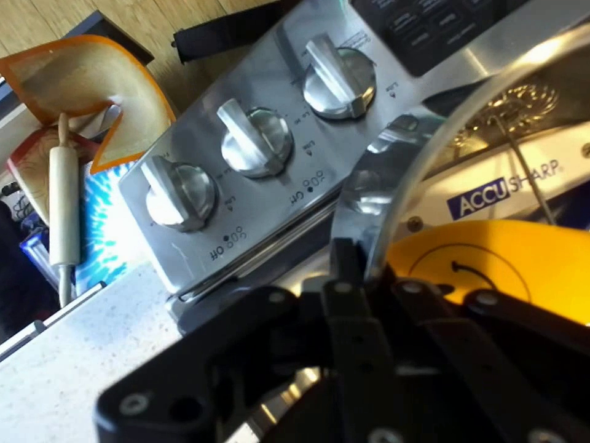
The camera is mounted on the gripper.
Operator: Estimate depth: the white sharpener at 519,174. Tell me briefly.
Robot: That's 20cm.
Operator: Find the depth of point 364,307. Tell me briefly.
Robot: Depth: 12cm.
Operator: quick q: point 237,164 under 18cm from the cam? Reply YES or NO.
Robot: NO
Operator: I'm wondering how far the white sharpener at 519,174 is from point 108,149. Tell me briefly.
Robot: About 96cm.
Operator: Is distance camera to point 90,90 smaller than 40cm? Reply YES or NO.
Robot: NO
